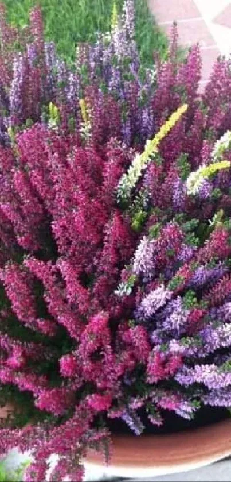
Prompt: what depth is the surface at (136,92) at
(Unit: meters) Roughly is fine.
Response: ~1.3 m.

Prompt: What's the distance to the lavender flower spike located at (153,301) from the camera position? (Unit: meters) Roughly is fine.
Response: ~1.2 m.

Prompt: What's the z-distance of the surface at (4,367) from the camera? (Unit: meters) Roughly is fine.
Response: ~1.2 m.

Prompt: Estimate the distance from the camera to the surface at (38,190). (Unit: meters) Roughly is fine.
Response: ~1.3 m.

